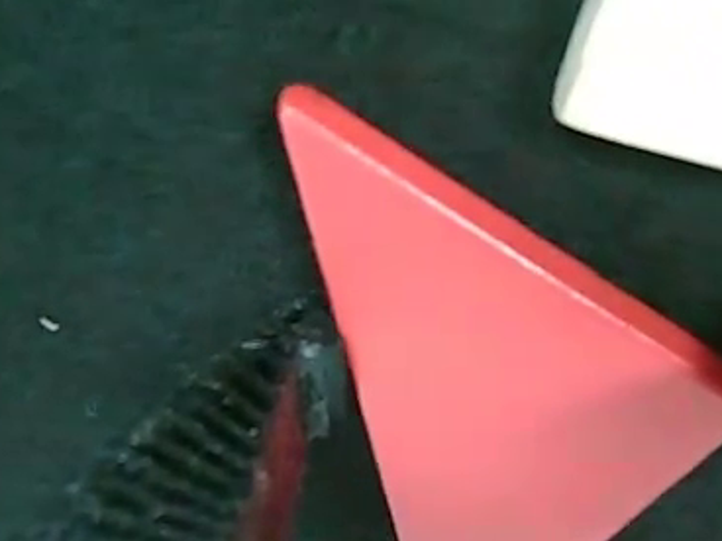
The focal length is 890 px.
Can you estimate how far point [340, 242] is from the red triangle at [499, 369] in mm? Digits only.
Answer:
28
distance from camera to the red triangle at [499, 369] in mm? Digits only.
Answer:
119
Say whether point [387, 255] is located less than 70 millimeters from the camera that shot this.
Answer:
no
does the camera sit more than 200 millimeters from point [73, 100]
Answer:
no
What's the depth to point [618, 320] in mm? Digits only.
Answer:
113
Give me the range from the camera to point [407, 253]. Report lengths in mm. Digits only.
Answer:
112
